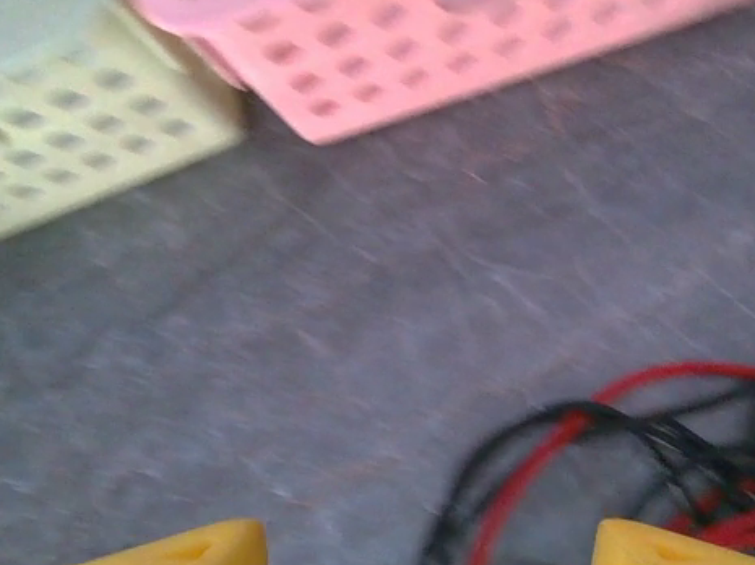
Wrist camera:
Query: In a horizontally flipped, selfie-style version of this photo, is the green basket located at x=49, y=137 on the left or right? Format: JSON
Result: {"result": "right"}
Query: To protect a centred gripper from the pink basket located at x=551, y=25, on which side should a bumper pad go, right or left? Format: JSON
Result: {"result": "right"}
